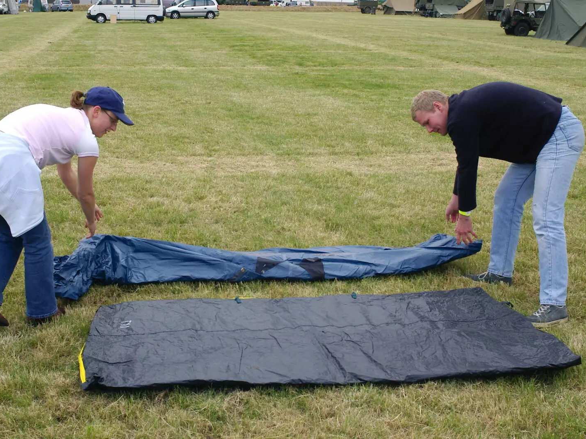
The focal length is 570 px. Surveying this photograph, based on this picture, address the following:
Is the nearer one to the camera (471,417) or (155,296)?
(471,417)

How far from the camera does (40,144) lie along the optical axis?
9.97 feet

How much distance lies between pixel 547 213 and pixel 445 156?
13.6ft

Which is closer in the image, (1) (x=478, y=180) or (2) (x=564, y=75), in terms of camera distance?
(1) (x=478, y=180)

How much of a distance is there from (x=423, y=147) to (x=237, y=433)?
6.09 meters

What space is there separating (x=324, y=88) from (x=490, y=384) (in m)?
10.2

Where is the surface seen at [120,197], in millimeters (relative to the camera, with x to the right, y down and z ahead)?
(-1747, -225, 5685)

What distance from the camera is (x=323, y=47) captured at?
66.3 feet

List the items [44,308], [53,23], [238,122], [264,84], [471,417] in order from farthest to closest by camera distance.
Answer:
[53,23] > [264,84] > [238,122] > [44,308] > [471,417]

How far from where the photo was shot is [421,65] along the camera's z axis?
638 inches

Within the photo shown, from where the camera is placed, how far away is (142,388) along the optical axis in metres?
2.71

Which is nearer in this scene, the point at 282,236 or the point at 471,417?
the point at 471,417

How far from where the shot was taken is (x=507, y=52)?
763 inches

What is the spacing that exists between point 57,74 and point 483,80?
1023 cm

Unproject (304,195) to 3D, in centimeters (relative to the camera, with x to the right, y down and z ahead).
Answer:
(12, -25, 584)

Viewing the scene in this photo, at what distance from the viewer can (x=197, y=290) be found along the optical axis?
3863 mm

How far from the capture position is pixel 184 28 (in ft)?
89.3

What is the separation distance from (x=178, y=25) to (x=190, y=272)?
90.1 ft

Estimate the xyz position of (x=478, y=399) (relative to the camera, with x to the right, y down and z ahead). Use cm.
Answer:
(90, 87, 276)

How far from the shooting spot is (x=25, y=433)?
2.47m

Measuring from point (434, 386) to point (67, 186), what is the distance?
96.3 inches

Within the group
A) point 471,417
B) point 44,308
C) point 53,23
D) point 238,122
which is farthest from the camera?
point 53,23

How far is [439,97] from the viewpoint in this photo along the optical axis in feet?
10.9
